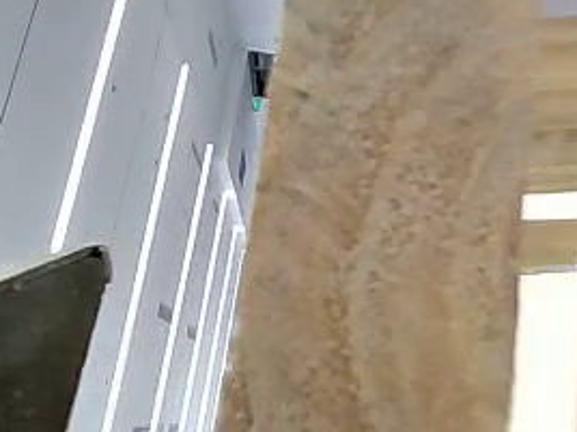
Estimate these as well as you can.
camera-to-surface at column 373, row 72 distance (metres) ... 0.085
the surface at column 509, row 179 distance from viewpoint (metres) ... 0.082
measured depth of the surface at column 414, row 398 (metres) ... 0.076
depth to the surface at column 403, row 205 (metres) ... 0.081
measured distance the surface at column 509, row 179 to the surface at column 7, row 430 (metres) ... 0.067
the surface at column 7, row 430 depth estimate (metres) ... 0.076
measured distance the surface at column 388, row 67 to the surface at column 373, row 72 (metres) ... 0.002
